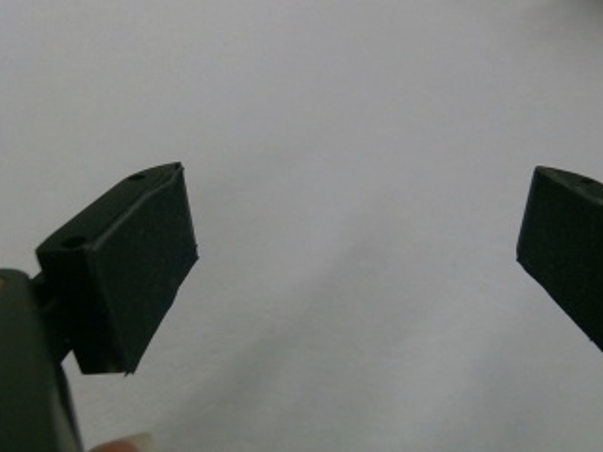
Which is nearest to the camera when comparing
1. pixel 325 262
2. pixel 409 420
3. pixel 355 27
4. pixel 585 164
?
pixel 409 420

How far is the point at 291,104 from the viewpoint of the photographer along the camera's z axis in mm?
219

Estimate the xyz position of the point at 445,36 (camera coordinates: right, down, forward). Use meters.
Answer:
(0.095, -0.125, 0.262)

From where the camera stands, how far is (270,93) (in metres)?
0.22

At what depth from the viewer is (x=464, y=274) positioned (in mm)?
169

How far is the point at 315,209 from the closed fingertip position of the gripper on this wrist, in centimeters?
7.7

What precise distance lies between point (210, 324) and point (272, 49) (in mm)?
168

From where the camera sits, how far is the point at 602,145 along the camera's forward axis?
0.701 ft

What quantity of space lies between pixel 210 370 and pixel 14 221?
4.04 inches

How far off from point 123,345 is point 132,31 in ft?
0.74

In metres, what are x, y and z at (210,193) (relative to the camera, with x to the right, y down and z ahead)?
(-0.040, -0.015, 0.186)

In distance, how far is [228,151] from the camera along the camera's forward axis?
199 millimetres

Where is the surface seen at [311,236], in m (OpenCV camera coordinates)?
(0.005, 0.004, 0.176)

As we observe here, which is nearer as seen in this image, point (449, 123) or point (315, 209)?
point (315, 209)

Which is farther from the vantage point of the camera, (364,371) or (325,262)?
(325,262)

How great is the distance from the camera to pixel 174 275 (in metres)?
0.09

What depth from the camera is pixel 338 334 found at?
0.15m

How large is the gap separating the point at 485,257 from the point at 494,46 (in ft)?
0.54

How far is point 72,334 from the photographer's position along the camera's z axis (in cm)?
7.4

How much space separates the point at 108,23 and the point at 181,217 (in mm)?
210

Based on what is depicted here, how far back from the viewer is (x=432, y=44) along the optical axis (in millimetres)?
256

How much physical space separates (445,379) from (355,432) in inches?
1.51

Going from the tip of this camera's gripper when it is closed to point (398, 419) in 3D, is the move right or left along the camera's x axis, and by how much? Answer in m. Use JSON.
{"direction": "right", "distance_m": 0.020}

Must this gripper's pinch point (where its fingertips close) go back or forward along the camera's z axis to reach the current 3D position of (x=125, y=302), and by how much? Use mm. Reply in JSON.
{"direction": "back", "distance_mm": 31}

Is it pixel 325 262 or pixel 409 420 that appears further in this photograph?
pixel 325 262

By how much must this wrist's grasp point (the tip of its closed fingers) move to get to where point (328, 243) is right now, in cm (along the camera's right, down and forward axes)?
(-0.1, 1.2, 6.7)

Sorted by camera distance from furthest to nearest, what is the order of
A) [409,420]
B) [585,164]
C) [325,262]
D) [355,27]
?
[355,27]
[585,164]
[325,262]
[409,420]
